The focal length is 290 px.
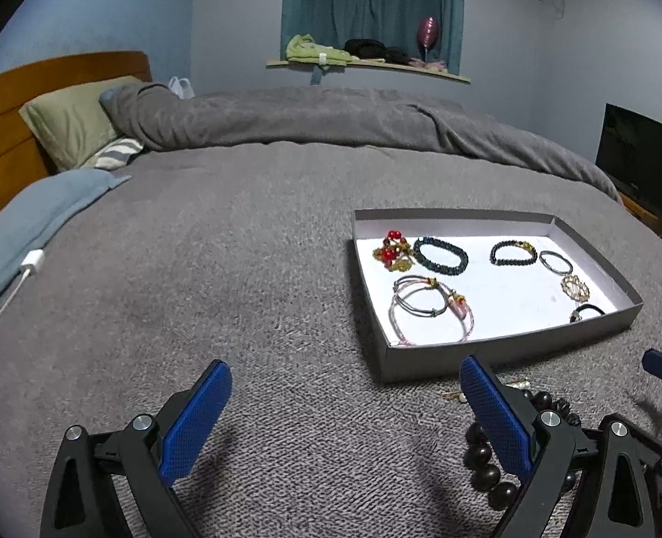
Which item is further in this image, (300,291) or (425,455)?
(300,291)

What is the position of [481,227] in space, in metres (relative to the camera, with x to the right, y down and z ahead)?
(0.184, -0.053, 0.315)

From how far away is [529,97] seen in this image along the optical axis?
1.76 metres

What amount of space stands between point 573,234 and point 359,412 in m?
0.35

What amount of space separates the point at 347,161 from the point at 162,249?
1.353 feet

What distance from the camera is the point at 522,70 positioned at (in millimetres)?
1627

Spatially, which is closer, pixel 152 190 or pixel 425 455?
pixel 425 455

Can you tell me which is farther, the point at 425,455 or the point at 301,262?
the point at 301,262

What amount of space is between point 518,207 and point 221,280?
0.47m

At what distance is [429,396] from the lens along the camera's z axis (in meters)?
0.16

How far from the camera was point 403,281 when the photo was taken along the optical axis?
0.25 m

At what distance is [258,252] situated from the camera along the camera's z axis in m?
0.29

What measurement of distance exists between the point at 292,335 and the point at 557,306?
0.25m

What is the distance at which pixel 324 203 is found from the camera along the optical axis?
39.3 centimetres

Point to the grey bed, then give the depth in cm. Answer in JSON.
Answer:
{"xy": [236, 271], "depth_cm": 26.5}

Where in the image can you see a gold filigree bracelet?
(575,288)

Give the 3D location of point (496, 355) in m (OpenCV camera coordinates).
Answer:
(0.106, 0.056, 0.157)

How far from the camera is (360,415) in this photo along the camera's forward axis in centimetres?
14.7

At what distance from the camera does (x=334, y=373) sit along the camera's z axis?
174mm

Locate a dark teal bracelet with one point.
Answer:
(441, 255)
